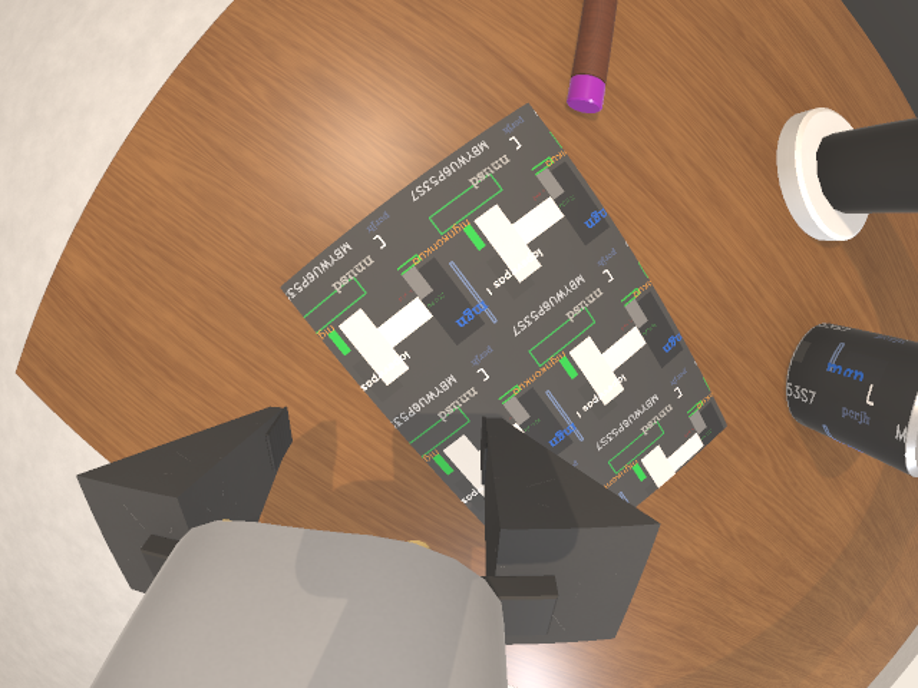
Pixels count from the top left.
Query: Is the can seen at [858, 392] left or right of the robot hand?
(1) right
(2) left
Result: (1) right
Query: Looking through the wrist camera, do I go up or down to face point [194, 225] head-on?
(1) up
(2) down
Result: (1) up
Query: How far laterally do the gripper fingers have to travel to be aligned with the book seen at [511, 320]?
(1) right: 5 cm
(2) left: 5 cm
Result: (1) right: 5 cm
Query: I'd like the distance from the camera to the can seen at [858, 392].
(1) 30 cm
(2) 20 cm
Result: (2) 20 cm
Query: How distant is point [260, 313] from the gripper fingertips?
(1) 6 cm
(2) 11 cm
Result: (2) 11 cm
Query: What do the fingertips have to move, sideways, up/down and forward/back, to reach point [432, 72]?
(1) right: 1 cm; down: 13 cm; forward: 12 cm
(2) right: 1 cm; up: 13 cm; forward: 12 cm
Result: (2) right: 1 cm; up: 13 cm; forward: 12 cm
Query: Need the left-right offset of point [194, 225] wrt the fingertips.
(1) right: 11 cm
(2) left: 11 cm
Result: (2) left: 11 cm
